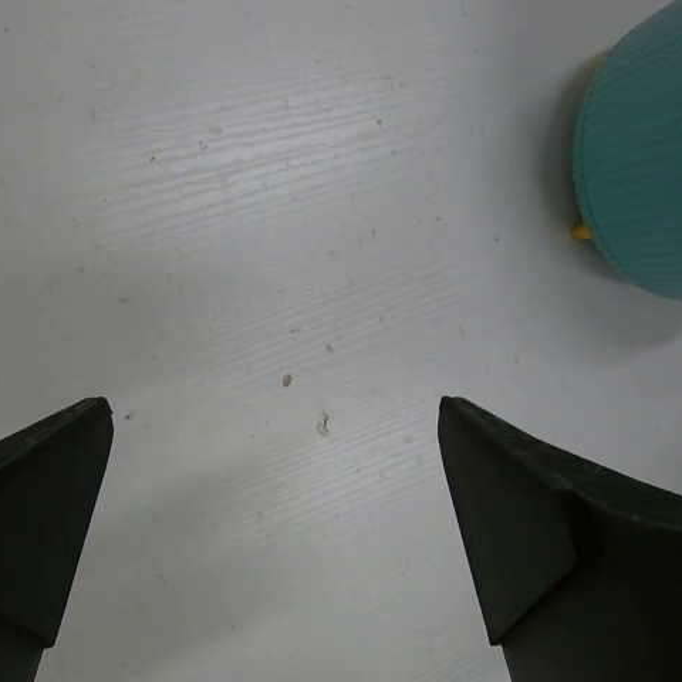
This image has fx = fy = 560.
Q: Test item: indicate whether the teal bowl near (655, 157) is located left or right of the gripper.
[a] left [b] right
A: [b]
Q: From the fingertips, how far forward (along the gripper axis) is the teal bowl?
[a] 4.8 in [b] 2.4 in [c] 9.7 in
A: [a]
